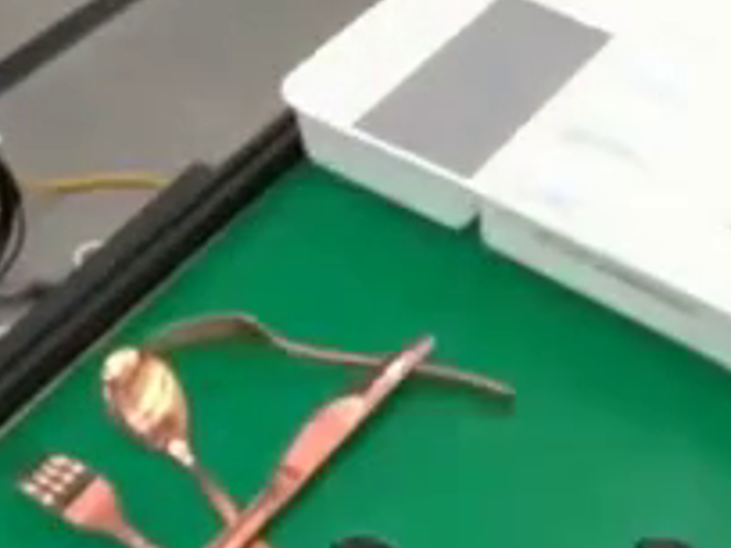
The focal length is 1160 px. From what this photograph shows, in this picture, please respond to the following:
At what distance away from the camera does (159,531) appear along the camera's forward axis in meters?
0.495

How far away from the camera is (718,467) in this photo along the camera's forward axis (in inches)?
20.86

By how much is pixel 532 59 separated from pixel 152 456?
0.364 m

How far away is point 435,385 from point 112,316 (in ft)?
0.530

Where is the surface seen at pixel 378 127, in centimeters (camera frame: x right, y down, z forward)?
(0.8, -8.3, 68.5)

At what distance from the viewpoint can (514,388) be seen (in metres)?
0.560

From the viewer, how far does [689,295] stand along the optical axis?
54.7cm

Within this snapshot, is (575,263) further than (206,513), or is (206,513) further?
(575,263)

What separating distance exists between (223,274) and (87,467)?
0.467 ft

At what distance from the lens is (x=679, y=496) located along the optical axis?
1.700ft

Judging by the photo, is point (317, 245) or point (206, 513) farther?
point (317, 245)

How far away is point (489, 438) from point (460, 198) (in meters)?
0.136

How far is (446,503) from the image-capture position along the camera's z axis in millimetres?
511

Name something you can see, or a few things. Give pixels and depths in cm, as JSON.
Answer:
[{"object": "white tray", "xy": [725, 127], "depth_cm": 67.1}]

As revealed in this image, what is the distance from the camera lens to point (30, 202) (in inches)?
74.83

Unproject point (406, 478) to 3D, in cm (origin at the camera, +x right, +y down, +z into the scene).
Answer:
(1.9, 9.3, 52.0)

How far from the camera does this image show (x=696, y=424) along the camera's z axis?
21.53 inches

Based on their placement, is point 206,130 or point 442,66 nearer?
point 442,66
